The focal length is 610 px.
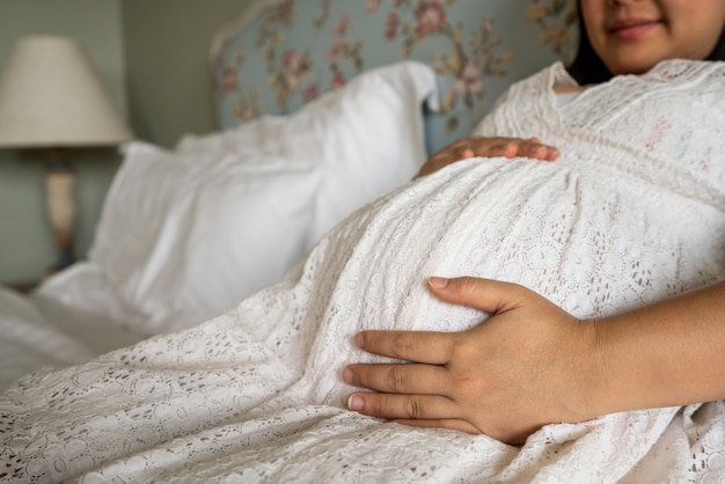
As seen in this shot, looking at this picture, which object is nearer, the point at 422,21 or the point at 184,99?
the point at 422,21

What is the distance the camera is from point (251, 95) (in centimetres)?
183

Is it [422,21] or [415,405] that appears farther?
[422,21]

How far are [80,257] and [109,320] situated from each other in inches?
59.6

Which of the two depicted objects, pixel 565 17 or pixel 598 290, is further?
pixel 565 17

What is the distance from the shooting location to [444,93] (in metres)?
1.29

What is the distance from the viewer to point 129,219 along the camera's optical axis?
5.24 ft

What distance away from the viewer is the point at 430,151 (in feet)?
4.44

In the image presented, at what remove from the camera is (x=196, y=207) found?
1322 mm

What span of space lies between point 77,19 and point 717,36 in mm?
2611

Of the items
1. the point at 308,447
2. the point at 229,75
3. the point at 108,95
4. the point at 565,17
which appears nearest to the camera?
the point at 308,447

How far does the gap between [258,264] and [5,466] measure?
72 cm

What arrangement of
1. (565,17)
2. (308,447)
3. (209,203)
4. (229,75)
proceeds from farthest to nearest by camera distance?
(229,75), (209,203), (565,17), (308,447)

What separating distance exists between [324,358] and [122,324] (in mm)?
891

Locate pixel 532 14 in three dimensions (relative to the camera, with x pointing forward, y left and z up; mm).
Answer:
(1112, -307, 412)

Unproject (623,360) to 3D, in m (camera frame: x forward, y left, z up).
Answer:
(0.51, -0.22, -0.10)

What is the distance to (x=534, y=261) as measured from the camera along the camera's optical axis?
2.01 ft

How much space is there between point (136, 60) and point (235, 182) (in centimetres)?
168

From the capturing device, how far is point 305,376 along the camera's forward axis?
0.67 metres

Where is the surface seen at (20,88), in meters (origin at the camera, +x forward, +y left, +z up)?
(2.04, 1.14, 0.51)

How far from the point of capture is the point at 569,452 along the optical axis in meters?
0.49

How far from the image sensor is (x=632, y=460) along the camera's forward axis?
51cm

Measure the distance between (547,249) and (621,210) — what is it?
12cm
